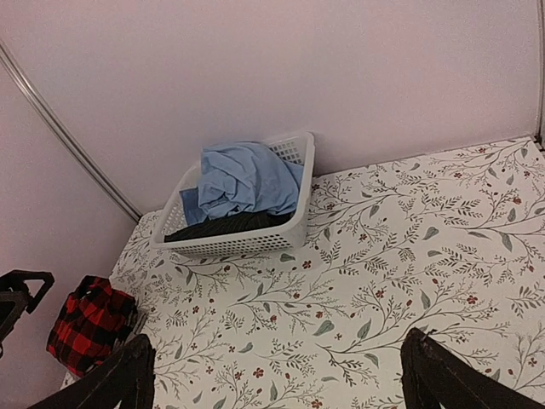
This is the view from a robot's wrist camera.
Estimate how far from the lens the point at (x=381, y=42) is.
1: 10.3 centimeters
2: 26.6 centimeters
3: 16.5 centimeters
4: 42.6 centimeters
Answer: 4
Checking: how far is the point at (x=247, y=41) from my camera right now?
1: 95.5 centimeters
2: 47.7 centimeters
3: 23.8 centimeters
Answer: 2
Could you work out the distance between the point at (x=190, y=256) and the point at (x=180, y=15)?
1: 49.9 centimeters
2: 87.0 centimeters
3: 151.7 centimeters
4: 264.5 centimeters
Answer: 1
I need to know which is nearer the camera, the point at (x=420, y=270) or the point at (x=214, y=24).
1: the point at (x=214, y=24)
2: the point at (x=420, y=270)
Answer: 2
